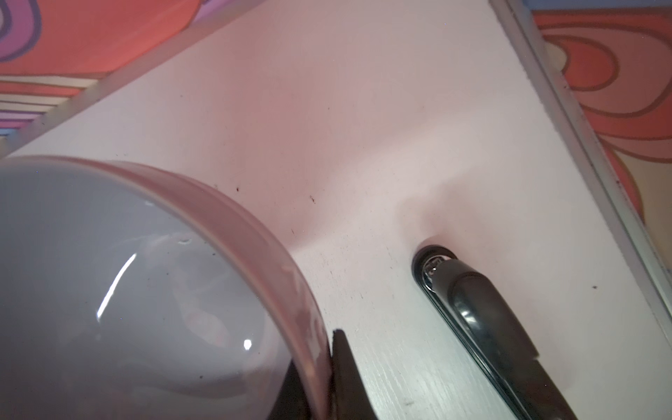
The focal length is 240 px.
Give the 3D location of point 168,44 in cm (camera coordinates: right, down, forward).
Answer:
(-16.4, -16.5, 25.1)

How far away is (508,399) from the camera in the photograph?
0.178 m

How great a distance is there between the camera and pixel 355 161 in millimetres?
208

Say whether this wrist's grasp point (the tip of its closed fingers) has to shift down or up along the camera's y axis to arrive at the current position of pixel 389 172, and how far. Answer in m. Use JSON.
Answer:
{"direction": "up", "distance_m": 0.080}

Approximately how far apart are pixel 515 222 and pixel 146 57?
38.8 cm

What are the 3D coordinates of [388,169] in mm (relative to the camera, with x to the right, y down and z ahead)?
(57, -32, 204)

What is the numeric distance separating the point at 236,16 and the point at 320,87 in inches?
4.44

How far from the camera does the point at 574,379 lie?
17.9cm

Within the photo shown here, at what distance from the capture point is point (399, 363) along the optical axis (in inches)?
7.74

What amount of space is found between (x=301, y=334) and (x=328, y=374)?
0.018 m

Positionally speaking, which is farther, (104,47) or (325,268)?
(104,47)

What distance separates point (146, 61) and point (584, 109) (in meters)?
0.446

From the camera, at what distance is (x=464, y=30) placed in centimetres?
20.1

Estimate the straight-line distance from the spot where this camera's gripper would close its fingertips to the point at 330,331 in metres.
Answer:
0.121

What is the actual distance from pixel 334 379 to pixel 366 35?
243mm

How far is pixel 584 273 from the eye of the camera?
0.182m

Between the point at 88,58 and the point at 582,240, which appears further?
the point at 88,58

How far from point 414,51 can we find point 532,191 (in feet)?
0.482

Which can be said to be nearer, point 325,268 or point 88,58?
point 325,268

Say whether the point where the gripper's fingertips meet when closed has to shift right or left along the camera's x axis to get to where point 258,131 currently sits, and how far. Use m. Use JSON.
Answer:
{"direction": "left", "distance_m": 0.059}

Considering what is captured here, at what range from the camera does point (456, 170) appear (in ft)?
0.646

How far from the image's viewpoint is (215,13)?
9.65 inches

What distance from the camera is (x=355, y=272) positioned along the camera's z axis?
0.204m

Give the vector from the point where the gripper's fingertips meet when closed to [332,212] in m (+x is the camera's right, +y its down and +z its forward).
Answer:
(0.010, -0.047, 0.114)

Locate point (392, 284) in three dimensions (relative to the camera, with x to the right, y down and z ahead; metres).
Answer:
(0.060, 0.060, 0.199)
